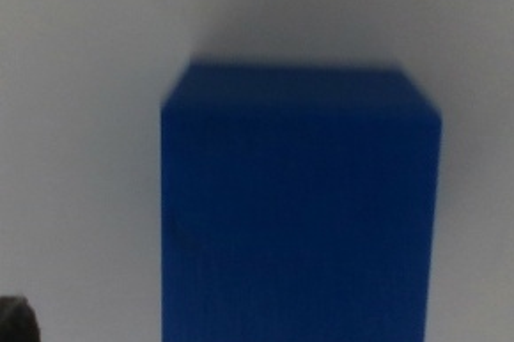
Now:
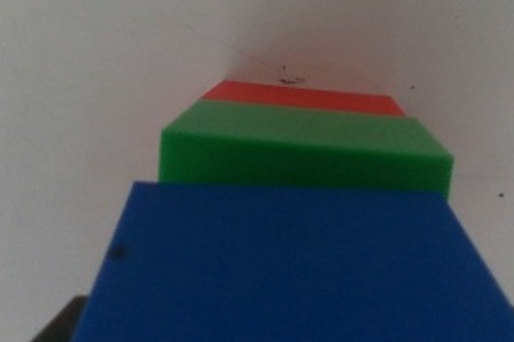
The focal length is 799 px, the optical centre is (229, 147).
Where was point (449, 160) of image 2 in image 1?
moved
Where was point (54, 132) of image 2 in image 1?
out of view
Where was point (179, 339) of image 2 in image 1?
on the gripper
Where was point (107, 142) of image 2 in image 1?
out of view
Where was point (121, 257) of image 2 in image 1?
on the gripper
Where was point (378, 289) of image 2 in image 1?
on the gripper
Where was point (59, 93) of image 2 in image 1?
out of view
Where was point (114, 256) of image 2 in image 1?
on the gripper
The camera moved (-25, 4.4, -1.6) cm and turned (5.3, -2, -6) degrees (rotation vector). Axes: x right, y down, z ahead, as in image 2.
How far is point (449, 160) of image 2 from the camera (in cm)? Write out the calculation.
In image 1: it moved, so can't triangulate
Depth ≈ 15.0 cm
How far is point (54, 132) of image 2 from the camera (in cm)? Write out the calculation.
In image 1: out of view, so can't triangulate
Depth ≈ 23.8 cm
